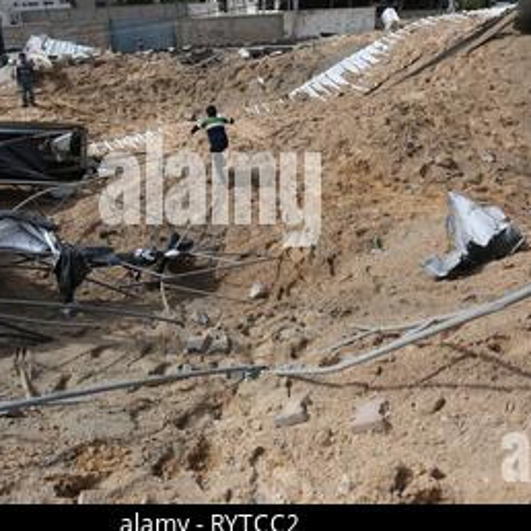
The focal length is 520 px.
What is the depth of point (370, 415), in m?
3.041
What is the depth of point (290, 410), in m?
3.291
